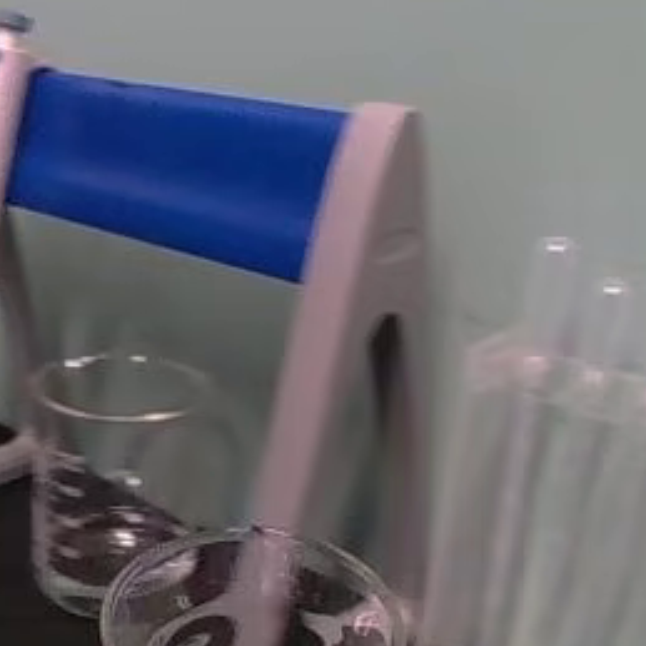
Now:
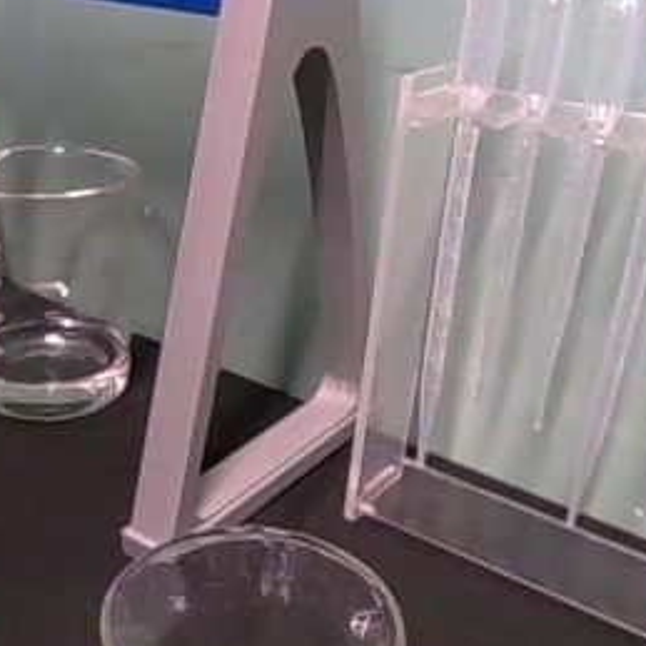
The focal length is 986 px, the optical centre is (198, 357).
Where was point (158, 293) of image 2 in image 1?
[225, 496]
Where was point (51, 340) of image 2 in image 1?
[120, 537]
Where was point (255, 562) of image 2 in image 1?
moved
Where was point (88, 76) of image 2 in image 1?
[166, 286]
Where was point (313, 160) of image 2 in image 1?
[380, 401]
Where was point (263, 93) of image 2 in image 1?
[340, 360]
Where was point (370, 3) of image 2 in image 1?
[436, 255]
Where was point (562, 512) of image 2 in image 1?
out of view
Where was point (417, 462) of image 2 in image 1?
out of view
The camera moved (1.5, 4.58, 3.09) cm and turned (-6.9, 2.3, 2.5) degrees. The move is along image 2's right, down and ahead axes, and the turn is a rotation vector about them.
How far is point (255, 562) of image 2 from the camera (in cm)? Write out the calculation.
Same point in image 1: it moved, so can't triangulate
Estimated depth ~ 16.3 cm
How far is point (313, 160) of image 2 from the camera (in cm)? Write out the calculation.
Same point in image 1: (380, 401)
Lens distortion: small
Corrected for the turn = (380, 401) rotated by (6.9, -2.3, -2.5) degrees = (339, 275)
Shift in y = 275 - 160 = 115 px
Pixels from centre = 275 - 357 = -82 px
Depth = (focal length * move down - pixels from centre * move ahead) / shift = (986 * 4.58 - (-82) * 3.09) / 115 = (4515.88 - (-253.38)) / 115 = 4769.26 / 115 = 41.5 cm
